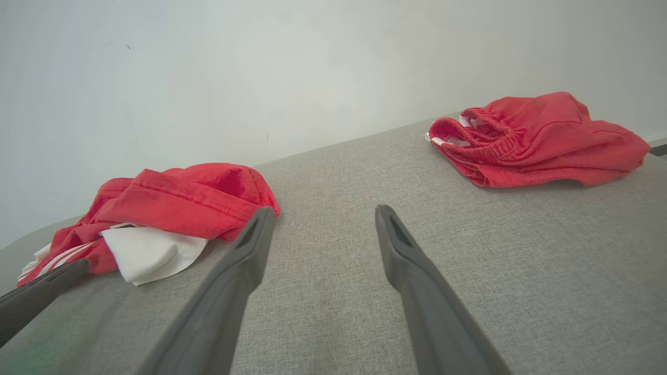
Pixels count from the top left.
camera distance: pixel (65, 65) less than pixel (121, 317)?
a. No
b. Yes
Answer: a
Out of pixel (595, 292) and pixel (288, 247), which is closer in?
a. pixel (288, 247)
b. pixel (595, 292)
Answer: b
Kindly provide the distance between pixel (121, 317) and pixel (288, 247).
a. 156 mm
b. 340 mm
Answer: a
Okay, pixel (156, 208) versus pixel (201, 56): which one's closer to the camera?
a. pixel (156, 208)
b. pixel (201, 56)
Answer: a
